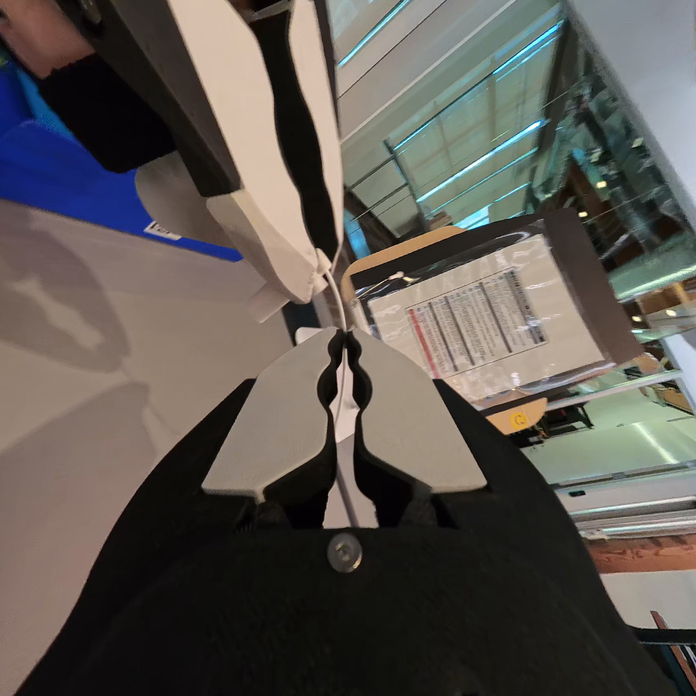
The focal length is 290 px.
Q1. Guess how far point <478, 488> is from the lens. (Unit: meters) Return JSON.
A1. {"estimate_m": 0.06}

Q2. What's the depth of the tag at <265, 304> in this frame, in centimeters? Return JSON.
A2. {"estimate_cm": 14}

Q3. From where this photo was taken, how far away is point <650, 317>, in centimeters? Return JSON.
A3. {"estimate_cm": 308}

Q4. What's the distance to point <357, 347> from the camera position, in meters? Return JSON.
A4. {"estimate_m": 0.12}

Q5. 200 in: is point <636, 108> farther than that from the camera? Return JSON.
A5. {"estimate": false}

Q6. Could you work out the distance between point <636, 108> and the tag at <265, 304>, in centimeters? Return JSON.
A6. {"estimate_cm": 322}

